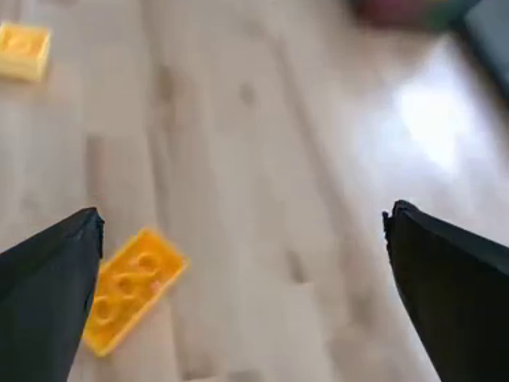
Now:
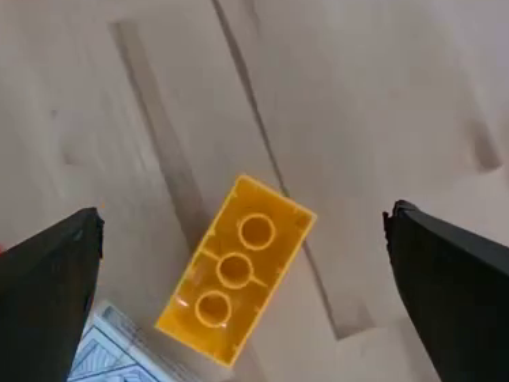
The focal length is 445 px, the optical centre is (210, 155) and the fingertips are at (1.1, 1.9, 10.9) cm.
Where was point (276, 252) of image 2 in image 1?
[156, 280]
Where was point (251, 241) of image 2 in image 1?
[141, 270]
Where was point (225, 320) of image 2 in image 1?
[108, 319]
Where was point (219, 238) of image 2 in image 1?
[120, 263]
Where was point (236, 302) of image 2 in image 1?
[118, 308]
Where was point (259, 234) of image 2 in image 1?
[147, 267]
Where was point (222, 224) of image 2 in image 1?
[125, 254]
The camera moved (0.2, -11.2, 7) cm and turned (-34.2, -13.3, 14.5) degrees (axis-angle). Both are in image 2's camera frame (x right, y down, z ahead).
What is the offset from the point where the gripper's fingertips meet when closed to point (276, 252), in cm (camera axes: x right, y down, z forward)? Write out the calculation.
In image 1: (156, 280)
Lens distortion: small
With the camera's turn undone = (156, 280) rotated by (34.2, 13.3, -14.5) degrees = (260, 4)
Disparity in y = 4 - 252 = -248 px
Pixels from centre = 4 - 155 = -151 px
Depth = (focal length · move down - pixels from centre · move ahead) / disparity = (445 · (-11.2) - (-151) · 7) / (-248) = (-4984 - (-1057)) / (-248) = -3927 / (-248) = 15.8 cm
Right of the camera = (x - centre x) · depth / focal length = (276 - 210) · 15.8 / 445 = 2.3 cm
Down from the camera = (y - centre y) · depth / focal length = (252 - 155) · 15.8 / 445 = 3.4 cm
From the fingertips = (right, down, depth) - fingertips = (2.3, 3.4, 15.8) - (1.1, 1.9, 10.9) = (1.2, 1.5, 4.9) cm
Would the fingertips close on that exact spot? no
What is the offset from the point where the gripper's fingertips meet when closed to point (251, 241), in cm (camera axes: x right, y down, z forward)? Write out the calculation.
In image 1: (141, 270)
Lens distortion: small
With the camera's turn undone = (141, 270) rotated by (34.2, 13.3, -14.5) degrees = (243, -2)
Disparity in y = -2 - 241 = -243 px
Pixels from centre = -2 - 155 = -157 px
Depth = (focal length · move down - pixels from centre · move ahead) / disparity = (445 · (-11.2) - (-157) · 7) / (-243) = (-4984 - (-1099)) / (-243) = -3885 / (-243) = 16.0 cm
Right of the camera = (x - centre x) · depth / focal length = (251 - 210) · 16.0 / 445 = 1.5 cm
Down from the camera = (y - centre y) · depth / focal length = (241 - 155) · 16.0 / 445 = 3.1 cm
From the fingertips = (right, down, depth) - fingertips = (1.5, 3.1, 16.0) - (1.1, 1.9, 10.9) = (0.4, 1.2, 5.1) cm
Would the fingertips close on that exact spot? no
